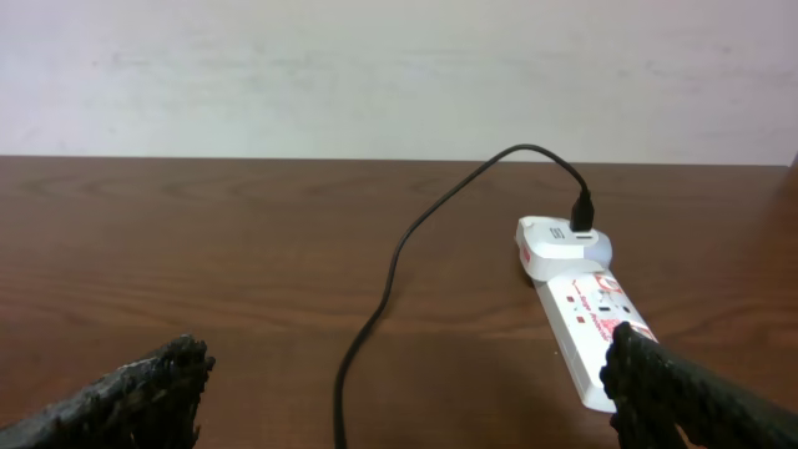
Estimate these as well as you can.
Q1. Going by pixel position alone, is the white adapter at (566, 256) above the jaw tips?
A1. Yes.

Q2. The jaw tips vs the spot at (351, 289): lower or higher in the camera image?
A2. Lower.

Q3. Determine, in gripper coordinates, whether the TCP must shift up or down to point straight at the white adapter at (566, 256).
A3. Down.

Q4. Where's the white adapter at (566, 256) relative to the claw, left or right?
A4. Right.

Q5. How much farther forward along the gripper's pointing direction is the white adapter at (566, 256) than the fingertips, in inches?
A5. 8.0 inches.

